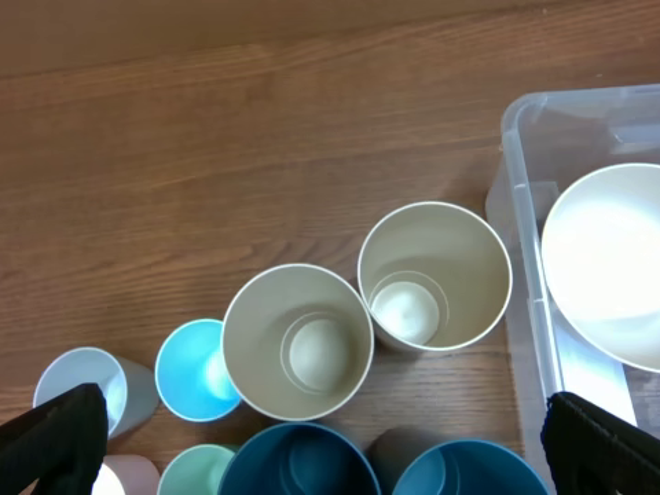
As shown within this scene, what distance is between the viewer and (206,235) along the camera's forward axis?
0.466m

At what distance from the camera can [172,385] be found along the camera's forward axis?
35.0 centimetres

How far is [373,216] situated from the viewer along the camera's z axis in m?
0.457

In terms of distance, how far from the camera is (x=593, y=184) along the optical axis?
14.24 inches

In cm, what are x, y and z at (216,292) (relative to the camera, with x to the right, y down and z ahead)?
(-11.4, 4.5, 44.7)

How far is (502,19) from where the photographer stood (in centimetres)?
51.4

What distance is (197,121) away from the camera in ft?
1.665

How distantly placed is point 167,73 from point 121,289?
26.2cm

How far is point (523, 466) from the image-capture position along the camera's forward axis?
235 mm

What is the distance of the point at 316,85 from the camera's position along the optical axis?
0.508 meters

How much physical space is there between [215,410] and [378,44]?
0.426m

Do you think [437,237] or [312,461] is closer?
[437,237]

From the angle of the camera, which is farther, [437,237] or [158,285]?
[158,285]

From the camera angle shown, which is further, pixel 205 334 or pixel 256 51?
pixel 256 51

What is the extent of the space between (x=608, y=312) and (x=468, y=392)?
13.8 cm

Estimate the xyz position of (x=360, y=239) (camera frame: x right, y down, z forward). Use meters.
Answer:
(0.031, -0.008, 0.450)

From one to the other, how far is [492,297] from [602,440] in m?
0.214

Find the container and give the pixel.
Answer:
[523, 164]
